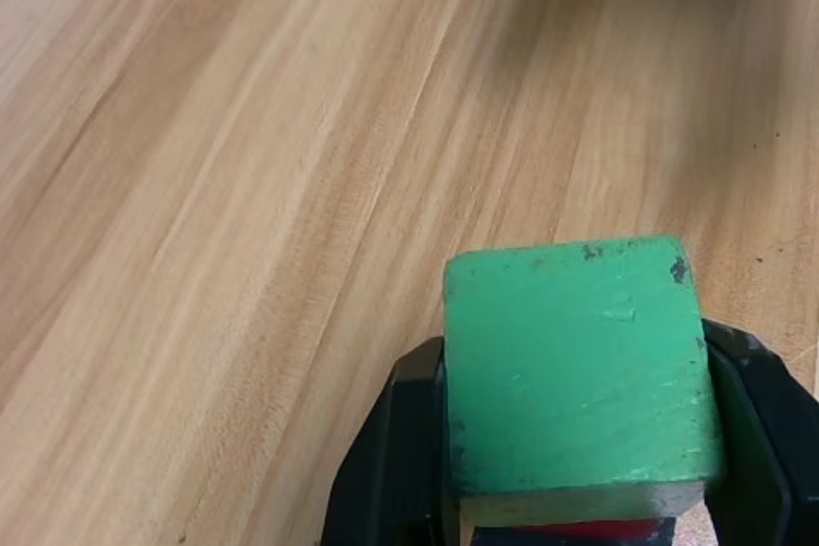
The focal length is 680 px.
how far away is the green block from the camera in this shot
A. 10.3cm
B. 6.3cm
A
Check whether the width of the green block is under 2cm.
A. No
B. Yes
A
